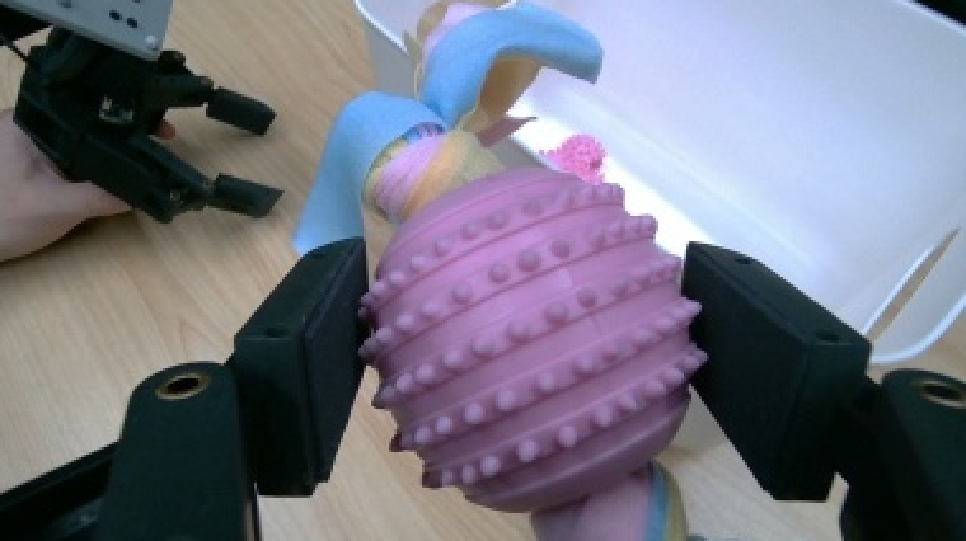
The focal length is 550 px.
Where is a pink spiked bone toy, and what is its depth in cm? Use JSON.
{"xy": [535, 356], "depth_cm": 7.4}
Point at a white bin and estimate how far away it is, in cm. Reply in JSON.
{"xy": [799, 110], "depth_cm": 29.5}
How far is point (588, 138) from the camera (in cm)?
34.8
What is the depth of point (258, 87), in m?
0.42
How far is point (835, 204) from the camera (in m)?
0.30
